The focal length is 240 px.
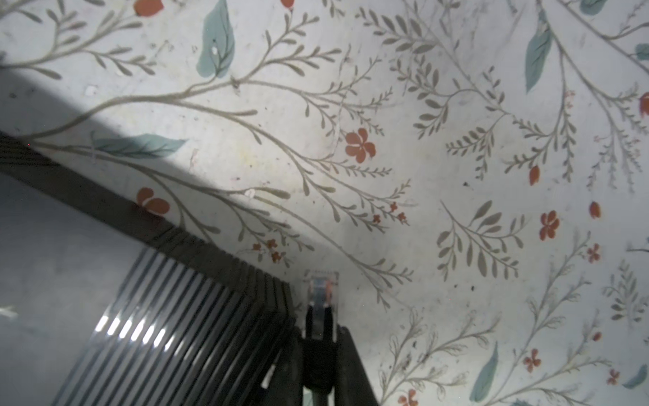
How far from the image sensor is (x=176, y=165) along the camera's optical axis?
0.091 meters

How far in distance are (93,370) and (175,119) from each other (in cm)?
7.7

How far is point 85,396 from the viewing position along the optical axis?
6.6 centimetres

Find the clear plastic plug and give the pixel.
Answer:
(321,291)

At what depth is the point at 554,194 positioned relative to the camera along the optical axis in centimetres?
14.6

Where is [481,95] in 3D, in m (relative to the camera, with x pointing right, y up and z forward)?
(0.080, 0.052, 0.126)

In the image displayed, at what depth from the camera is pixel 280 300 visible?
8.7 cm

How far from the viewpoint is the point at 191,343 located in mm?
73

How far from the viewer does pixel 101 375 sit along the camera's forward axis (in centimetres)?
6.7

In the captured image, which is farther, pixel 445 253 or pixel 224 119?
pixel 445 253

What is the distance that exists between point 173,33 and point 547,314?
0.238 metres

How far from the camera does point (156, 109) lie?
0.088m

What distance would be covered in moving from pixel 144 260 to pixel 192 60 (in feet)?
0.227

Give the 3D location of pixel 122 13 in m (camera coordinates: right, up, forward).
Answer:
(-0.070, 0.062, 0.083)

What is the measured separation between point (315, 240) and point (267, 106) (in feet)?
0.187

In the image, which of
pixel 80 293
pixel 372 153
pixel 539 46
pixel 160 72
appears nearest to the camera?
pixel 80 293

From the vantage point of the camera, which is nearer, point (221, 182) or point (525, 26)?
point (221, 182)

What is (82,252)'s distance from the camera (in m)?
0.063
